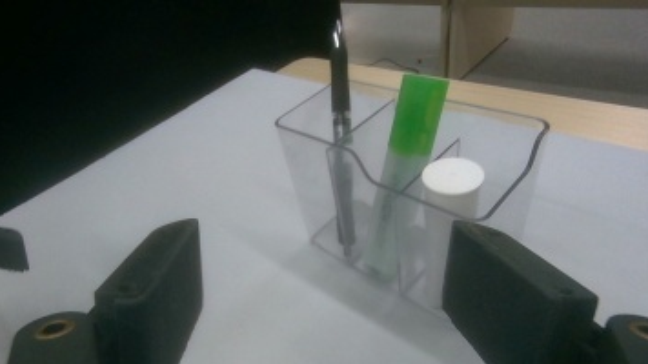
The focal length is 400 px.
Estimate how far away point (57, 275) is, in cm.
33.5
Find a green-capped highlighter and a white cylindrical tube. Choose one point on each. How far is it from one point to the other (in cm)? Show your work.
Green-capped highlighter: pixel (423, 88), depth ~ 20.6 cm
White cylindrical tube: pixel (452, 177), depth ~ 17.9 cm
Gap across the image ~ 5.0 cm
Depth gap = 20.6 - 17.9 = 2.7 cm
Total distance = sqrt(gap across the image**2 + depth gap**2) = sqrt(5.0**2 + 2.7**2) = 5.7 cm
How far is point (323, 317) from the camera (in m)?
0.25
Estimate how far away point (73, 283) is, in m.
0.32
